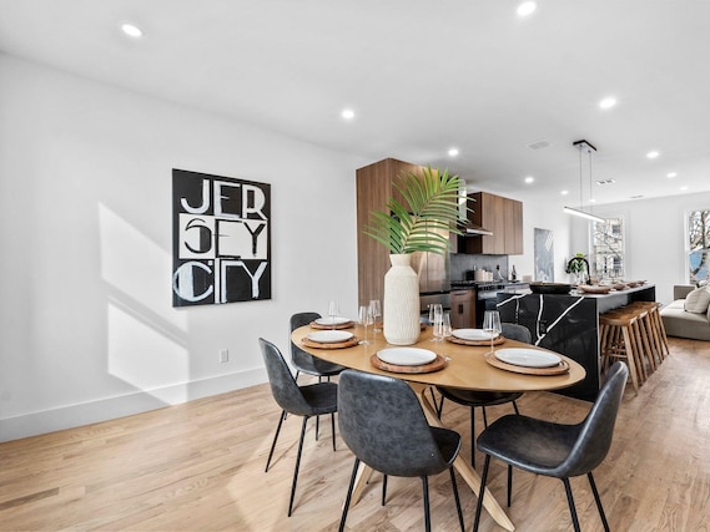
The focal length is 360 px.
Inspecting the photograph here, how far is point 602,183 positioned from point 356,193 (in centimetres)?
454

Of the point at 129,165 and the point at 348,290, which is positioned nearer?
the point at 129,165

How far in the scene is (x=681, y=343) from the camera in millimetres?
5066

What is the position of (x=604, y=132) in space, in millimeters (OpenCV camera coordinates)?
(2651, -1417, 3690)

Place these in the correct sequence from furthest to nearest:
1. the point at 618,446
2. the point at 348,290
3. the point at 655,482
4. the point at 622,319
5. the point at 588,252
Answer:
1. the point at 588,252
2. the point at 348,290
3. the point at 622,319
4. the point at 618,446
5. the point at 655,482

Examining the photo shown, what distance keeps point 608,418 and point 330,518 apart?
1.30m

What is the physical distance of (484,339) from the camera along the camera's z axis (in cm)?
193

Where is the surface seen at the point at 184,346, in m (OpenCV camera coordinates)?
(-1.50, 0.71, 3.19)

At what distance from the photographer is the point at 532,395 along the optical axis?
3.27 metres

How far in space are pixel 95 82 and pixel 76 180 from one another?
30.6 inches

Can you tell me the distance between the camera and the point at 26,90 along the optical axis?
2.58 metres

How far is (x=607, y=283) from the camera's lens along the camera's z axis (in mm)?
4464

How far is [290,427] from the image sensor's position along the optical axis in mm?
2645

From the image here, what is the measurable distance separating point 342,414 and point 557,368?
88 cm

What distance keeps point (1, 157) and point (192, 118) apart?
1336 millimetres

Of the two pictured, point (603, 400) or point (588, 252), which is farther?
point (588, 252)

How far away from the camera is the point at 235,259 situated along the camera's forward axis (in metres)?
3.43

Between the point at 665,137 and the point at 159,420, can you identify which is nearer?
the point at 159,420

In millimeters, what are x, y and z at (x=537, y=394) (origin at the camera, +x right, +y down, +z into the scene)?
(1719, 1209, 3298)

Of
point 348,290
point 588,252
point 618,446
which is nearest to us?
point 618,446

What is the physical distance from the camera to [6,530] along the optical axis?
169cm

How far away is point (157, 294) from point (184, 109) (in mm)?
1648

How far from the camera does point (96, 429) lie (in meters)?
2.68
